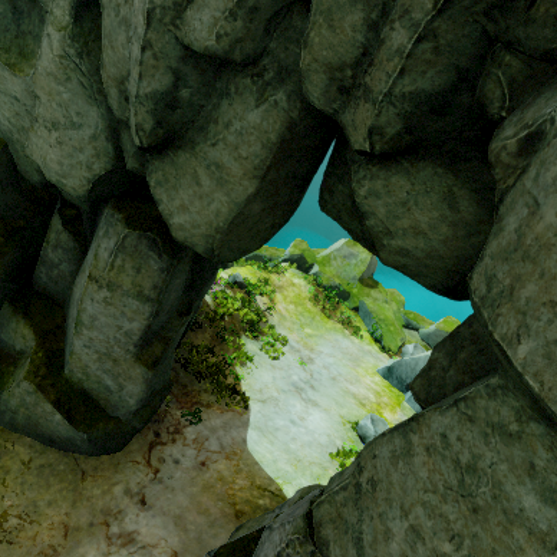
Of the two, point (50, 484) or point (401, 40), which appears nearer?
point (401, 40)

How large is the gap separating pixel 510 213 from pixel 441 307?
4503 cm

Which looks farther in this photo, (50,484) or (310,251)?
(310,251)

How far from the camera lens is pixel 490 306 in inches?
145

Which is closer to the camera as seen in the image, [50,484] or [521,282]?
[521,282]

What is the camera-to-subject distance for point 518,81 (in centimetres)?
381

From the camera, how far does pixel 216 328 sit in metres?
16.6

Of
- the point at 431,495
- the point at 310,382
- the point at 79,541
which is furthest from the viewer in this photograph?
the point at 310,382

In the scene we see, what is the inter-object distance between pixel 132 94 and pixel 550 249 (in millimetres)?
5418

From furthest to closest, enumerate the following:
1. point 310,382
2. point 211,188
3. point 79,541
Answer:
point 310,382 → point 79,541 → point 211,188

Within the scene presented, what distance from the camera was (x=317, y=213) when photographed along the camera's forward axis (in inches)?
2105

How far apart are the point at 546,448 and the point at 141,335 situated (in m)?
8.54

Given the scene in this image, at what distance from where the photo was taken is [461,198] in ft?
16.2

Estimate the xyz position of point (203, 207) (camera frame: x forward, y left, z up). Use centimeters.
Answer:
(752, 128, 121)

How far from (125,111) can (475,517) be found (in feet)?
22.5

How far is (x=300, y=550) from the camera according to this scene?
7.29m

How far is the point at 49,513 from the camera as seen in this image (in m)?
10.9

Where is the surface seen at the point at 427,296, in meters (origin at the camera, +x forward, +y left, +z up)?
(46.24, -13.70, -1.47)

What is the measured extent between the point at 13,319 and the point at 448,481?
11.0 metres

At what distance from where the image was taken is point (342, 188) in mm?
6586

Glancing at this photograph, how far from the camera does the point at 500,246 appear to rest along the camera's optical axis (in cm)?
371

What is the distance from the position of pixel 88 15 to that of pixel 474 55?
5924mm

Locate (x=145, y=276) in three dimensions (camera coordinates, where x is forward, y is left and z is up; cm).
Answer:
(965, 289, 6)
